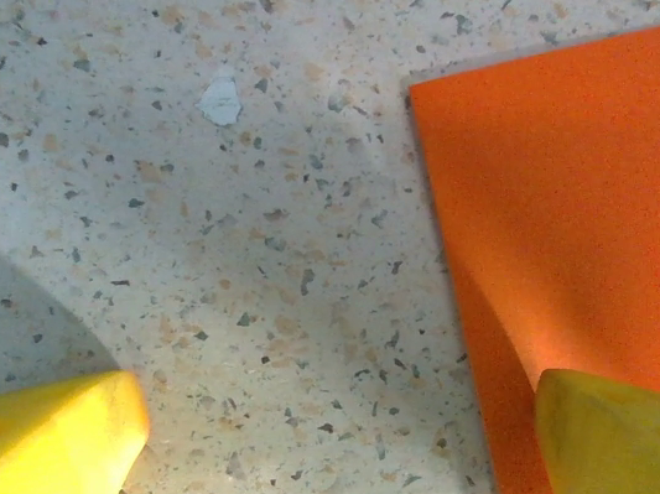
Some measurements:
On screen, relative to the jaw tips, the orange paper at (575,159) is higher.
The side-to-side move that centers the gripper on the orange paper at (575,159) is 4.7 centimetres right.
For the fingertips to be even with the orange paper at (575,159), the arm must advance 2.1 centimetres.
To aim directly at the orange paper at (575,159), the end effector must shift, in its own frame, up.
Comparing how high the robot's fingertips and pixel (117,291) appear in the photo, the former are lower.
